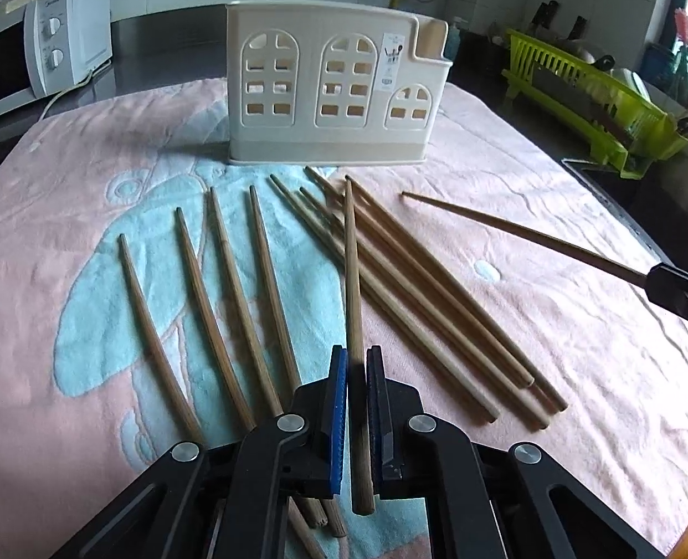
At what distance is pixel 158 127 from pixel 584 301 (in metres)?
0.46

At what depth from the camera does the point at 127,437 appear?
0.419ft

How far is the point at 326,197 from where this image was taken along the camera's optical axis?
0.864ft

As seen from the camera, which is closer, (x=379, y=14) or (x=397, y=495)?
(x=397, y=495)

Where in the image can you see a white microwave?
(17, 61)

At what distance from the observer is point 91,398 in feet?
0.44

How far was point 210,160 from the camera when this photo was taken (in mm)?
285

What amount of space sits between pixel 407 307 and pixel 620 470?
18.1cm

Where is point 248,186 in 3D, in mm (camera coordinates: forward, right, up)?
(259, -77, 73)

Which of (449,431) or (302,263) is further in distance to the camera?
(302,263)

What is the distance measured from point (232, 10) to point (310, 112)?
11.0cm

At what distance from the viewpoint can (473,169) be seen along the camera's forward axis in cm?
33.3

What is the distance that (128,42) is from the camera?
664 mm

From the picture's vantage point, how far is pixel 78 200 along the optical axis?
22.8 centimetres

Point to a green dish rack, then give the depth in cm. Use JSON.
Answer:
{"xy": [594, 106], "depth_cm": 47.7}

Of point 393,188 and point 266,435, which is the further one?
point 393,188

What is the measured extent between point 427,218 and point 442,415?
0.508 feet

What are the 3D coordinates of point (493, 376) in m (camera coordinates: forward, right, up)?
(0.174, 0.084, -0.055)

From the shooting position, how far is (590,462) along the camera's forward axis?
0.14 m

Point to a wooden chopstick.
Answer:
(353, 266)

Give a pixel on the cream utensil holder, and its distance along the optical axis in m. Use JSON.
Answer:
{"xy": [333, 89], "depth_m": 0.245}
